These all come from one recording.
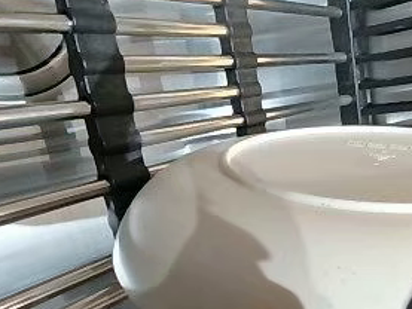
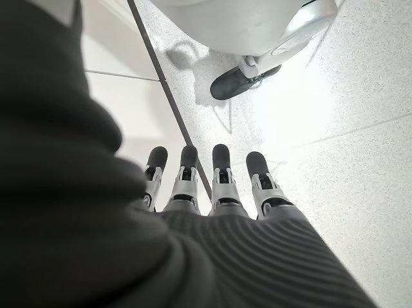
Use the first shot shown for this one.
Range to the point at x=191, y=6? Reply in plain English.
Roughly 242 mm from the viewpoint.
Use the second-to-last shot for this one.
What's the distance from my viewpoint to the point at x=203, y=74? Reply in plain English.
The depth is 246 mm.
